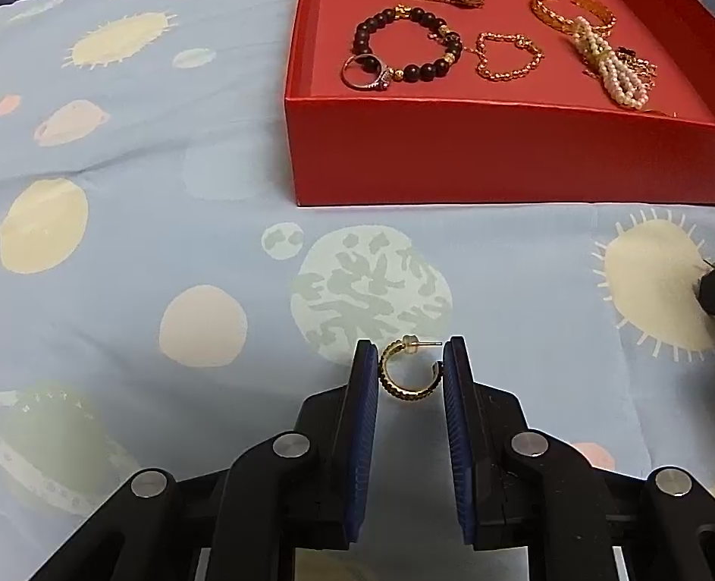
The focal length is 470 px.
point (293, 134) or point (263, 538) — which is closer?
point (263, 538)

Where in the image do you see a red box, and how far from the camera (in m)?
[534, 155], 0.148 m

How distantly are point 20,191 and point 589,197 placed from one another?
0.799 ft

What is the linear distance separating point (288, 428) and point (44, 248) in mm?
118

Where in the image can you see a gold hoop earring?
[405, 375]

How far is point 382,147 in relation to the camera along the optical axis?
14.3cm

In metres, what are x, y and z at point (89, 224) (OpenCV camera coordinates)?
(-0.105, -0.022, 0.161)

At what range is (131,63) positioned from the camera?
0.21m

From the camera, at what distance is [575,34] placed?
0.23 m

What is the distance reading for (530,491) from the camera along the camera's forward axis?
7.3cm

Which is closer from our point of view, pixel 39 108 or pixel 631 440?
pixel 631 440

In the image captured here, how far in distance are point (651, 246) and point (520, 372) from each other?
0.09m

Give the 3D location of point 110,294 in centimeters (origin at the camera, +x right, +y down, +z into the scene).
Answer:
(-8.6, 0.3, 14.8)

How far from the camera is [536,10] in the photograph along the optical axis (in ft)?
0.81

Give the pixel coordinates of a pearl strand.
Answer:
[609,68]

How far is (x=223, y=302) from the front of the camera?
0.490ft

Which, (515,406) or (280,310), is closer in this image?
(515,406)

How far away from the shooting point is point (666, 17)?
8.96 inches

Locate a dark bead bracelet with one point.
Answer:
[409,43]

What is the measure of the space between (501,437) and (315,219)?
10.6 cm

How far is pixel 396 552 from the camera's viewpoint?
11.5 centimetres
